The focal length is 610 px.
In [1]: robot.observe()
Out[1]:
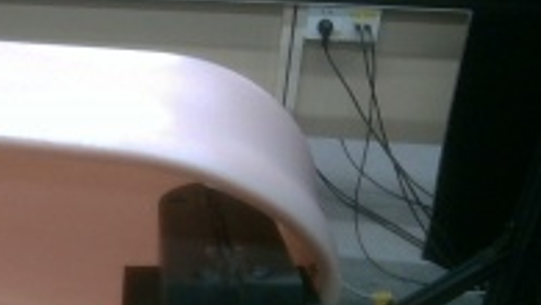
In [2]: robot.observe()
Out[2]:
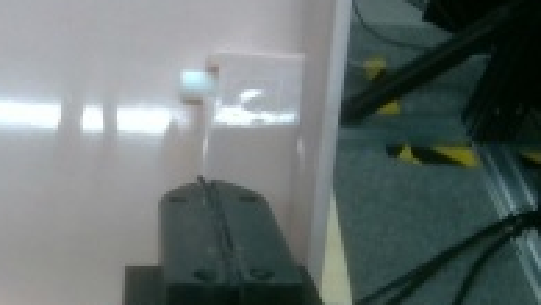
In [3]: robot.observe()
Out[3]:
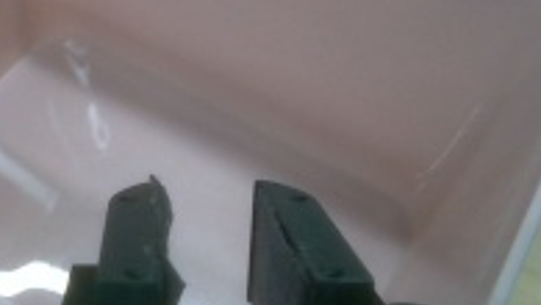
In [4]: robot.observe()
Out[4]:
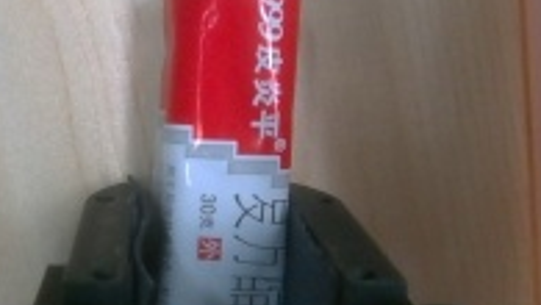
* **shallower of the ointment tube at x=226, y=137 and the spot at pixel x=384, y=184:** ointment tube at x=226, y=137
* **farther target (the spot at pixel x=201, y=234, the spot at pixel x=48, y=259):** spot at pixel x=48, y=259
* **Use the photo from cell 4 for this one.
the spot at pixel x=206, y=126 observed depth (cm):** 8
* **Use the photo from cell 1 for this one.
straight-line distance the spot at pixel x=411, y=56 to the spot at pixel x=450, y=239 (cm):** 44
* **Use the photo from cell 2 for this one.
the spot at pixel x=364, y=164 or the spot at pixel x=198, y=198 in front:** spot at pixel x=198, y=198
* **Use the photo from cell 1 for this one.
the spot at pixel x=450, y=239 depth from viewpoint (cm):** 140
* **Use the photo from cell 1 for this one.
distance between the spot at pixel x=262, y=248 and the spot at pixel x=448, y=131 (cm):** 130
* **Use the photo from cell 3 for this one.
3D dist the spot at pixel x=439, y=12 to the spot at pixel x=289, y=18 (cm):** 6
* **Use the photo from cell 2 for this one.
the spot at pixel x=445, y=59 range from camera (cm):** 117
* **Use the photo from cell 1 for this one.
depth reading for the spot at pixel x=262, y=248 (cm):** 9
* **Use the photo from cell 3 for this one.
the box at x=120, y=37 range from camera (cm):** 29
